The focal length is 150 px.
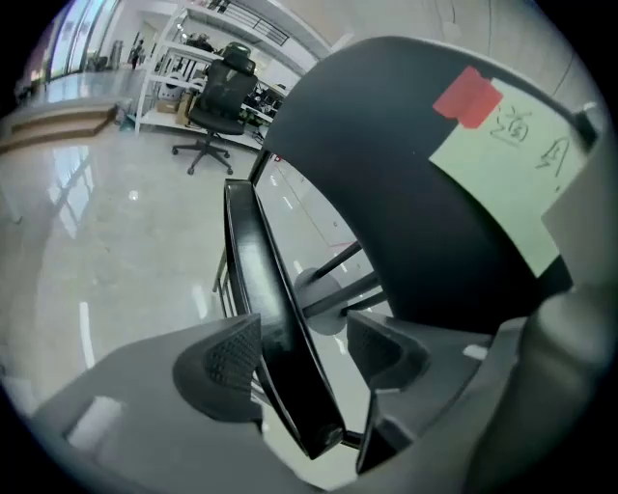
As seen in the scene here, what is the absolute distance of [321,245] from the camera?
5.236ft

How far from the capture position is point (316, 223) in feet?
5.973

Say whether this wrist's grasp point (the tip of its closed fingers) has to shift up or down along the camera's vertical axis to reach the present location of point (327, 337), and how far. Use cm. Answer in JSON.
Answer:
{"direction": "down", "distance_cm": 61.3}

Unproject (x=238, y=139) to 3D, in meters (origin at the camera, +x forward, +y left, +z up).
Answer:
(1.665, 0.911, 1.461)

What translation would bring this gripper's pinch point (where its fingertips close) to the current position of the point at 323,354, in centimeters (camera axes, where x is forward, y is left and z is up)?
(73.6, -12.1, -69.3)

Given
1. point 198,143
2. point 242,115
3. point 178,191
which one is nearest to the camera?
point 178,191

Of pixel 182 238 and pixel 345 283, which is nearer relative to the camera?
pixel 182 238

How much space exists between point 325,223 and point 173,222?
1687 mm

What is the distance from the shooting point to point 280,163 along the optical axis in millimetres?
2365

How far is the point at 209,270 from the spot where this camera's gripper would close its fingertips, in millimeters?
851

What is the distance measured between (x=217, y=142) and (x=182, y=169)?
2.958 ft

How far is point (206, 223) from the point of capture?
901 millimetres

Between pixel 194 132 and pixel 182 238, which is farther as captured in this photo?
pixel 194 132

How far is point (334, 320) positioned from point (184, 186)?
1602mm

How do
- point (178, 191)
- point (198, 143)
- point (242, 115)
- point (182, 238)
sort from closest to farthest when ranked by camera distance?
point (182, 238), point (178, 191), point (198, 143), point (242, 115)

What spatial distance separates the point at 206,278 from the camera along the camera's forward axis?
0.710 metres

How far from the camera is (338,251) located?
1.734 m

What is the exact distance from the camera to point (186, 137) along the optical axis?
1241 millimetres

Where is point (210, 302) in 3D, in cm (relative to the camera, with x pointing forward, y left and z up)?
(65.4, 48.7, -30.2)

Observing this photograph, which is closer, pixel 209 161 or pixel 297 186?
pixel 209 161

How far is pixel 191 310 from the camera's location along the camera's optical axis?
0.571m

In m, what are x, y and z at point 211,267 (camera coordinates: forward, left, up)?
(0.767, 0.544, -0.137)

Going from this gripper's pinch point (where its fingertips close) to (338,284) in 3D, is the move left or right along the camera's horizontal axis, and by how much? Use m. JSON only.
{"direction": "right", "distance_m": 0.312}

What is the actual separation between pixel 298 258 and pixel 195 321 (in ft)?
2.931

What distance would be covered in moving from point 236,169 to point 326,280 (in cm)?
155.6

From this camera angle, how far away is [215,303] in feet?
2.191

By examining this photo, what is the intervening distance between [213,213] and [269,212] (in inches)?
21.42
